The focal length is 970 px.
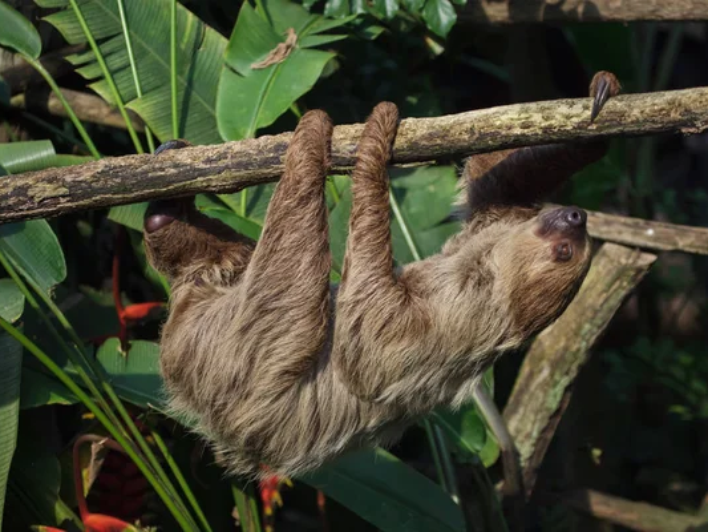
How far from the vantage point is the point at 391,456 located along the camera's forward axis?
193 inches

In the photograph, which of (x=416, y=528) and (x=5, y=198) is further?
(x=416, y=528)

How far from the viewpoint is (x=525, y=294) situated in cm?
378

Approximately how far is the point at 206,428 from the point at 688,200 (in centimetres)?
714

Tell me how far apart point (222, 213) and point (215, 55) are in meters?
1.05

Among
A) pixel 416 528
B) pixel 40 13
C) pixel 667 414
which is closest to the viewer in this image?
pixel 416 528

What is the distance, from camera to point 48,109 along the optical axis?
5.62 meters

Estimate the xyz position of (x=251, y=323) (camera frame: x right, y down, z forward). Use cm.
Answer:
(-39, 22, 372)

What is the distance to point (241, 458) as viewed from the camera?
162 inches

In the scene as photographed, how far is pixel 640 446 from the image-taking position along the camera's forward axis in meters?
7.99

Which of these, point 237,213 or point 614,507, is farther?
point 614,507

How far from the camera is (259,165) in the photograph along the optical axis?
10.8 feet

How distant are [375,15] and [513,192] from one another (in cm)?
145

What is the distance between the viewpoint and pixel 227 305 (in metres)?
3.87

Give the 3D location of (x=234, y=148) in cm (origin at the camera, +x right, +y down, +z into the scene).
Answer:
(-40, -39, 323)

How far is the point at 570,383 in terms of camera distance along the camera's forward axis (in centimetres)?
548

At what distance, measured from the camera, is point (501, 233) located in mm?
3986

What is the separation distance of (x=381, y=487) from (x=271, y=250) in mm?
1706

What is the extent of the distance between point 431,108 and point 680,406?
10.4ft

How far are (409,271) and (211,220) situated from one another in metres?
0.91

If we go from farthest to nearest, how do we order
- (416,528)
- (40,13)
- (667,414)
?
1. (667,414)
2. (40,13)
3. (416,528)

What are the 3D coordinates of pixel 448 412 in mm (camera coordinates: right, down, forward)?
(504, 784, 5176)

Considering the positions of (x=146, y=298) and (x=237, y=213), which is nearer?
(x=237, y=213)
